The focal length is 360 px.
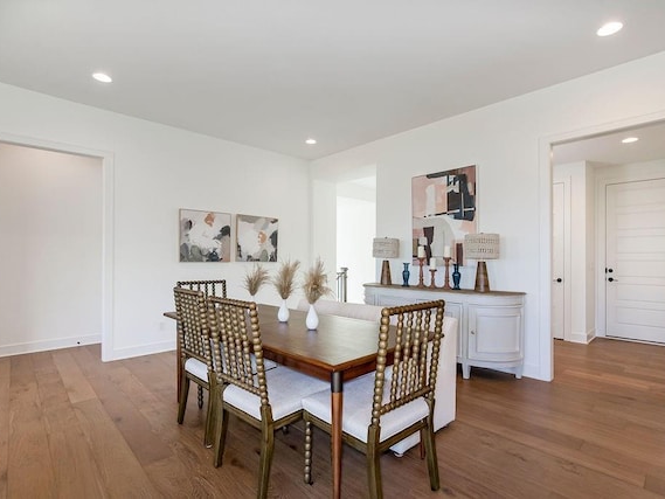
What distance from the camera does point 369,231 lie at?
9.37m

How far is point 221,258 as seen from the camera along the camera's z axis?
5.09 m

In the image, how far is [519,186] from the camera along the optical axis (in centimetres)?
369

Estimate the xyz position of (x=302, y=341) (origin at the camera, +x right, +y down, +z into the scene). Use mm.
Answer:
(-169, 515, 2034)

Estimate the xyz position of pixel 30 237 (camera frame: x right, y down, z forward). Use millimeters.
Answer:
(-3772, -146, 4619)

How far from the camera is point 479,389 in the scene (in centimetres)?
328

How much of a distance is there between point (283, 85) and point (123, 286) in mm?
2909

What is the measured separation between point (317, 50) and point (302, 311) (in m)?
2.10

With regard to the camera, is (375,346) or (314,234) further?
(314,234)

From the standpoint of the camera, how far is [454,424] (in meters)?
2.58

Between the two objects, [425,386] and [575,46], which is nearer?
[425,386]

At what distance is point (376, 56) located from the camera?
2948mm

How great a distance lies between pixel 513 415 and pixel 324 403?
173cm

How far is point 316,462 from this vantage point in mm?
2148

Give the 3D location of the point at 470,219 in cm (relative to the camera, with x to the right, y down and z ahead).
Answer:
(154, -34, 404)

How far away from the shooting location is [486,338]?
3.50 metres

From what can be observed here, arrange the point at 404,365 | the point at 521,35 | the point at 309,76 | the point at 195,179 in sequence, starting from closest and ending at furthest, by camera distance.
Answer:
the point at 404,365, the point at 521,35, the point at 309,76, the point at 195,179

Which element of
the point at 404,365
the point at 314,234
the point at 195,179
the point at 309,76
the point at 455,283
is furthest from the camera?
the point at 314,234

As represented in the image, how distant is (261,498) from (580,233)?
5.48 m

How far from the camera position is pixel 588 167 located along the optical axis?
5270 millimetres

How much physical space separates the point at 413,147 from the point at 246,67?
2319 millimetres

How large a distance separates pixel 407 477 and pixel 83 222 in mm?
5121

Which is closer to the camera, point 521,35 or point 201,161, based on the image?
point 521,35
